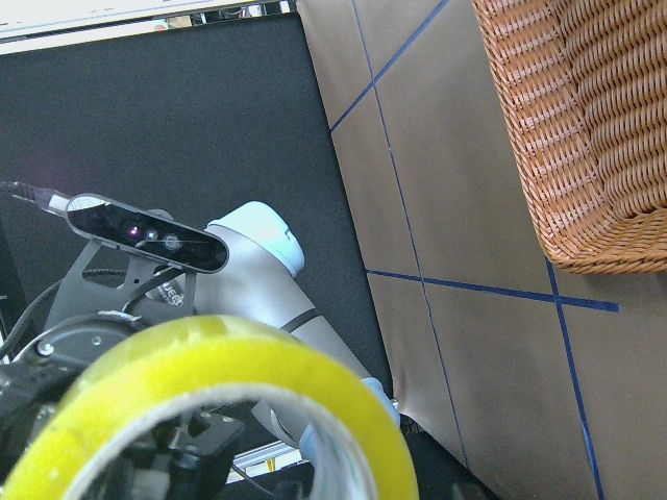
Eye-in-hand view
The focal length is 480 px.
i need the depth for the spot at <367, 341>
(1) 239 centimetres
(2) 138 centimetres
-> (2) 138 centimetres
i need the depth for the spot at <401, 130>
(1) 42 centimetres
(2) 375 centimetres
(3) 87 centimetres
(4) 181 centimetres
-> (3) 87 centimetres
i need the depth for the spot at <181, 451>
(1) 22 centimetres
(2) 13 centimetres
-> (1) 22 centimetres
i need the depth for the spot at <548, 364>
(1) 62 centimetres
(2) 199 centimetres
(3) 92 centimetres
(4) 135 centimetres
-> (1) 62 centimetres
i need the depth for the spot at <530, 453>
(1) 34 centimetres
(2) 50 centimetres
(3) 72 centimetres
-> (3) 72 centimetres
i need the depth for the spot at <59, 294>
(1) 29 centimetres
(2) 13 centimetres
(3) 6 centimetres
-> (1) 29 centimetres
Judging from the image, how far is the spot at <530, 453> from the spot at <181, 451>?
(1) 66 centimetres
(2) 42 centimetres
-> (1) 66 centimetres
